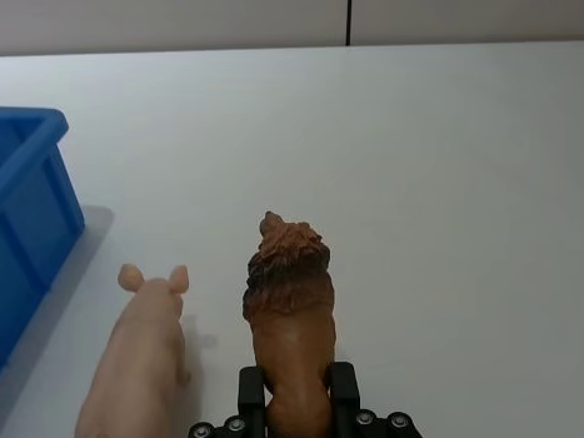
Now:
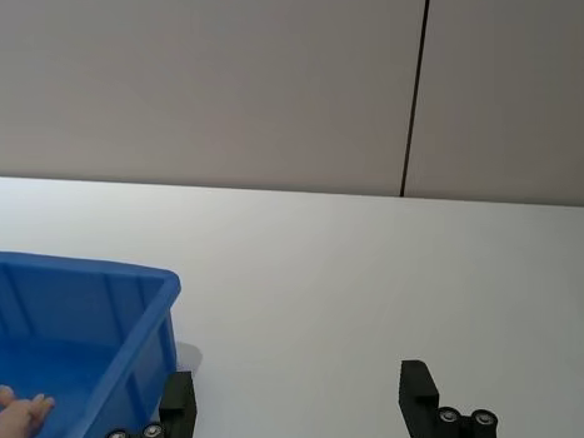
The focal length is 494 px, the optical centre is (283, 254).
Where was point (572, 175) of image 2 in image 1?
[532, 5]
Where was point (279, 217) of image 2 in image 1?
[207, 75]
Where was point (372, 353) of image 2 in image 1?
[308, 198]
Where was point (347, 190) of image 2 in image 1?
[285, 45]
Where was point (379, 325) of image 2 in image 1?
[317, 171]
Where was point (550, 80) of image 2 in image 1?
out of view
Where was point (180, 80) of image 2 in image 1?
out of view
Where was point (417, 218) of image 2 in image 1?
[362, 65]
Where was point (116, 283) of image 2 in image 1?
out of view
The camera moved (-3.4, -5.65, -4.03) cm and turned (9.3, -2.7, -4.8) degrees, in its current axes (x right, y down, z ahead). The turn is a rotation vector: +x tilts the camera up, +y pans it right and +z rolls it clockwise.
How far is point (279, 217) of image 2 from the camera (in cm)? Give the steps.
Match in image 1: (207, 75)
Lens distortion: small
Corrected for the turn = (207, 75) rotated by (-9.3, 2.7, 4.8) degrees = (245, 158)
Parallax in y = 158 - 217 = -59 px
Pixels from centre = 158 - 254 = -96 px
Depth = (focal length · move down - pixels from centre · move ahead) / parallax = (494 · (-5.65) - (-96) · (-4.03)) / (-59) = (-2791.1 - 386.88) / (-59) = -3177.98 / (-59) = 53.9 cm
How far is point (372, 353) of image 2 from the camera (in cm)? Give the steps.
Match in image 1: (308, 198)
Lens distortion: small
Corrected for the turn = (308, 198) rotated by (-9.3, 2.7, 4.8) degrees = (332, 282)
Parallax in y = 282 - 353 = -71 px
Pixels from centre = 282 - 254 = 28 px
Depth = (focal length · move down - pixels from centre · move ahead) / parallax = (494 · (-5.65) - 28 · (-4.03)) / (-71) = (-2791.1 - (-112.84)) / (-71) = -2678.26 / (-71) = 37.7 cm
